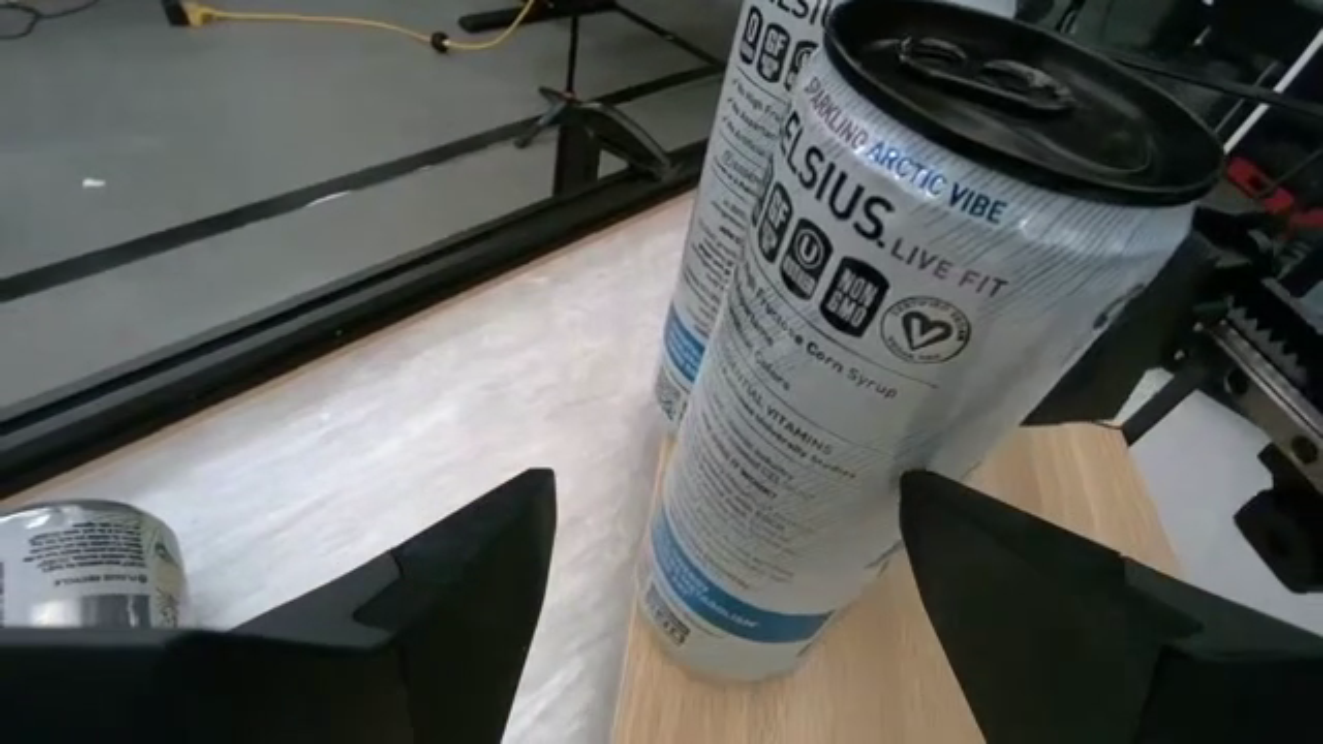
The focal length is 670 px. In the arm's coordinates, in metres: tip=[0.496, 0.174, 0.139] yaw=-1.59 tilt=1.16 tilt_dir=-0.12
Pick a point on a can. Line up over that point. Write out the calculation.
Can: at (995, 172)
Where the gripper would land: (628, 705)
Error right in the image ≈ 0.015 m
Error up in the image ≈ 0.005 m
Image right, in the arm's axes = (cos(yaw), sin(yaw)) = (cos(-1.59), sin(-1.59)) = (-0.019, -1.000)
Image up, in the arm's axes = (-sin(yaw), cos(yaw)) = (1.000, -0.019)
Move = error right * image right + error up * image up = 0.015 * (-0.019, -1.000) + 0.005 * (1.000, -0.019) = (0.005, -0.015) m
Goal = tip + move = (0.496, 0.174) + (0.005, -0.015) = (0.501, 0.159) m
Length of the move = sqrt(0.005^2 + (-0.015)^2) = 0.016 m
Lined up already (within 0.02 m)? 0.016 < 0.02, so yes
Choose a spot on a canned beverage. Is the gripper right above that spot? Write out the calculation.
Canned beverage: at (788, 40)
Where the gripper would land: (628, 705)
Error right in the image ≈ 0.004 m
Error up in the image ≈ 0.082 m
Image right, in the arm's axes = (cos(yaw), sin(yaw)) = (cos(-1.59), sin(-1.59)) = (-0.019, -1.000)
Image up, in the arm's axes = (-sin(yaw), cos(yaw)) = (1.000, -0.019)
Move = error right * image right + error up * image up = 0.004 * (-0.019, -1.000) + 0.082 * (1.000, -0.019) = (0.082, -0.006) m
Goal = tip + move = (0.496, 0.174) + (0.082, -0.006) = (0.578, 0.168) m
Length of the move = sqrt(0.082^2 + (-0.006)^2) = 0.082 m
Lined up (within 0.02 m)? 0.082 >= 0.02, so no
